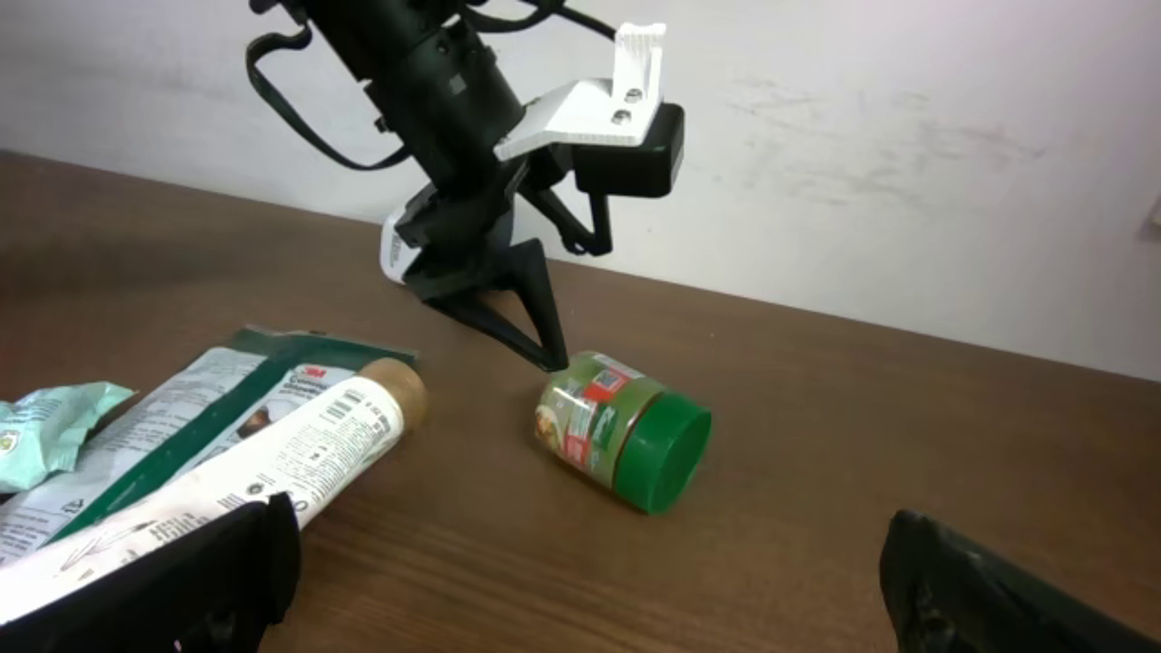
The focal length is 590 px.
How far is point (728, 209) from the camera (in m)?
0.586
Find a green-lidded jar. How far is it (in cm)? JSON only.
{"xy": [623, 427], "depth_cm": 31.2}
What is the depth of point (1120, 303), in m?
0.530
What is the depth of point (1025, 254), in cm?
53.3
